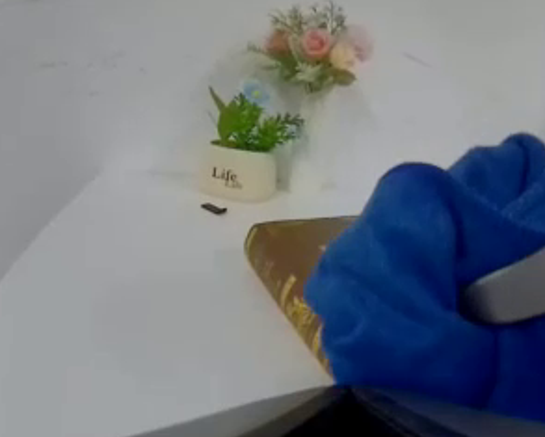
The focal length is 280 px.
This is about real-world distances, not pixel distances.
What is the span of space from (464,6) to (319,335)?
0.746 metres

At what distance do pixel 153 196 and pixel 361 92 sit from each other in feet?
1.384

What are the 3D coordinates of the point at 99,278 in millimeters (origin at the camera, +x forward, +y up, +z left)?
(229, -47, 150)

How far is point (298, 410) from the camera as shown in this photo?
0.264 ft

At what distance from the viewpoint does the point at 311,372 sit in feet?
0.547

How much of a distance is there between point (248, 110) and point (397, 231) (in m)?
0.346

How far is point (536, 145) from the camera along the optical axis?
0.284 ft

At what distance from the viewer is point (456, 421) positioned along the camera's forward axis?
5.9cm

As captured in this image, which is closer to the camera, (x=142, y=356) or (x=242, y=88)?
(x=142, y=356)

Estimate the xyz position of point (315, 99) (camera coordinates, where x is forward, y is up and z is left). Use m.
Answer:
(0.437, 0.193, -0.063)

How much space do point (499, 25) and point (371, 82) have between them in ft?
1.361

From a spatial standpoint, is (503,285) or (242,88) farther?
(242,88)

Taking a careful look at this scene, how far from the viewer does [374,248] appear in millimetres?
87

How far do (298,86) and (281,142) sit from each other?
4.43 inches

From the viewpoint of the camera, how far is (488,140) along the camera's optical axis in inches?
24.02

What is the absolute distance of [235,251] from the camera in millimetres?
298

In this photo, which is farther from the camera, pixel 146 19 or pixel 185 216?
pixel 146 19

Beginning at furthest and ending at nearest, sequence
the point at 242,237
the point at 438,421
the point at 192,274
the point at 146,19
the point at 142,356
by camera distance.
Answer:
the point at 146,19 > the point at 242,237 > the point at 192,274 > the point at 142,356 > the point at 438,421

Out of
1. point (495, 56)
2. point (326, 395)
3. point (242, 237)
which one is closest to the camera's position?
point (326, 395)

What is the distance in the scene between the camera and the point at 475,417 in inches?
2.32

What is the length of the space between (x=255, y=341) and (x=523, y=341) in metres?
0.164

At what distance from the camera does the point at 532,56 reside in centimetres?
53.1

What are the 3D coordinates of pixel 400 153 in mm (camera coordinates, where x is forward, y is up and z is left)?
(586, 154, -284)
